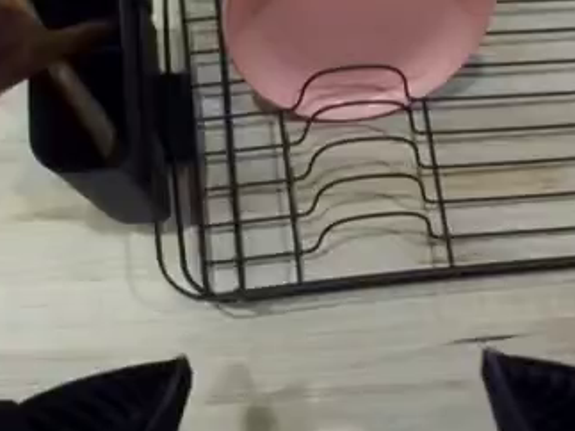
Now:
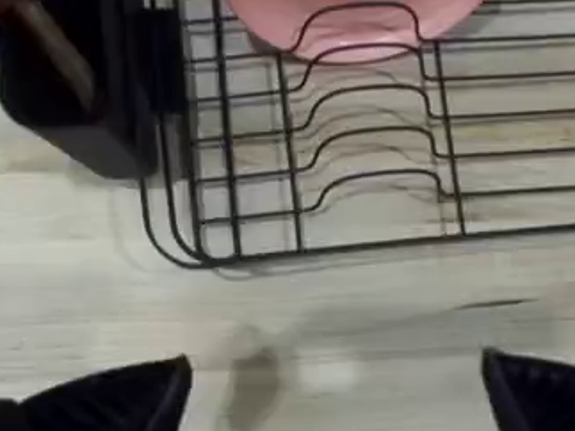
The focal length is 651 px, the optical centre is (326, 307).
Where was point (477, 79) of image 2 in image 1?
[463, 133]
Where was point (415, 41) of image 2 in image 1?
[405, 100]
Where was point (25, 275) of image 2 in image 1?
[44, 314]
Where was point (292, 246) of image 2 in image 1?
[293, 281]
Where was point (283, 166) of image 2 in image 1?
[285, 212]
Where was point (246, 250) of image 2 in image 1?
[250, 285]
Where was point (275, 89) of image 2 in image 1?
[277, 144]
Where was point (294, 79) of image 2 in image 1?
[295, 134]
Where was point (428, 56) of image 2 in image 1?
[417, 113]
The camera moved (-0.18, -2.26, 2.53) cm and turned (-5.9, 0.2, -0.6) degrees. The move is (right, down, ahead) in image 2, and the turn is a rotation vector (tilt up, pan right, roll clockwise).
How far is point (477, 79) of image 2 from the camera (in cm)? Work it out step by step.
In image 1: (463, 133)
Lens distortion: small
With the camera's turn undone = (463, 133) rotated by (5.9, -0.2, 0.6) degrees = (467, 61)
Disparity in y = 61 − 79 = -18 px
Pixels from centre = 61 − 307 = -246 px
Depth = (focal length × move down − pixels from centre × move ahead) ÷ disparity = (651 × (-2.26) − (-246) × 2.53) ÷ (-18) = (-1471.26 − (-622.38)) ÷ (-18) = -848.88 ÷ (-18) = 47.2 cm
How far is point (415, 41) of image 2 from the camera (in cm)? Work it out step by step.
In image 1: (405, 100)
Lens distortion: small
With the camera's turn undone = (405, 100) rotated by (5.9, -0.2, 0.6) degrees = (408, 24)
Disparity in y = 24 − 41 = -17 px
Pixels from centre = 24 − 307 = -283 px
Depth = (focal length × move down − pixels from centre × move ahead) ÷ disparity = (651 × (-2.26) − (-283) × 2.53) ÷ (-17) = (-1471.26 − (-715.99)) ÷ (-17) = -755.27 ÷ (-17) = 44.4 cm
